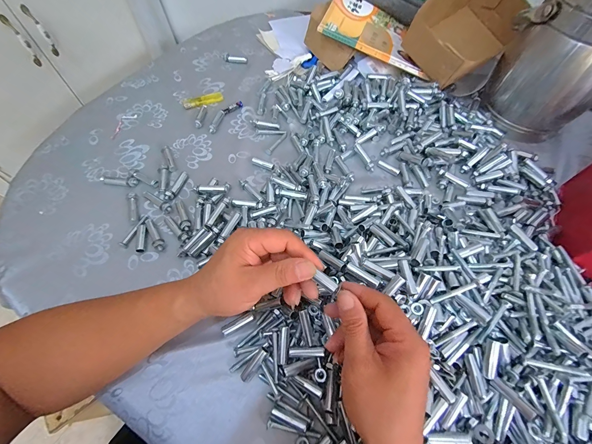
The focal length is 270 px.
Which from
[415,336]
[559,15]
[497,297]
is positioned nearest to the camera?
[415,336]

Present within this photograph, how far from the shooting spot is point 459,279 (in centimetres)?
30.7

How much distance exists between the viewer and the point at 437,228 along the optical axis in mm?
354

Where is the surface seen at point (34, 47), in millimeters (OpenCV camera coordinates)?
(-791, -529, 823)

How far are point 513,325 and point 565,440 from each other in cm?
10.3

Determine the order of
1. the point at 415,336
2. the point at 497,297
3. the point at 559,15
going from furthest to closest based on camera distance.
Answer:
the point at 559,15 > the point at 497,297 > the point at 415,336

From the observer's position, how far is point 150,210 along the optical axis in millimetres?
411

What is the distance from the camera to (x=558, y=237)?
1.249ft

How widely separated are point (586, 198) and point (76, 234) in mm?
710

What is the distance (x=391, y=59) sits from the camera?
53.3 cm

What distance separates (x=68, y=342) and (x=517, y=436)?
0.443 meters

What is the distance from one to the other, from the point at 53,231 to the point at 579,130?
0.906 metres

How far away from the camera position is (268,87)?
54.9cm

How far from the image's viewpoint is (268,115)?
522 mm

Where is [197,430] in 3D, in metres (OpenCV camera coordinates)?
(-0.102, 0.216, 0.282)

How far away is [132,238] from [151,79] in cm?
37.7

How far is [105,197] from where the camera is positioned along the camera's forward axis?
16.50 inches

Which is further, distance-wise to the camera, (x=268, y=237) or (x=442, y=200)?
(x=442, y=200)

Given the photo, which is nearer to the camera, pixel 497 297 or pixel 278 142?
pixel 497 297

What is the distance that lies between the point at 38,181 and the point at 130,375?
1.126ft

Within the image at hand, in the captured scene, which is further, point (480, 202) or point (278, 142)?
point (278, 142)

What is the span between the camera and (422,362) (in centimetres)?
21.3

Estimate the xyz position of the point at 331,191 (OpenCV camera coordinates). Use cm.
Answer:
(5.4, -4.7, 42.2)
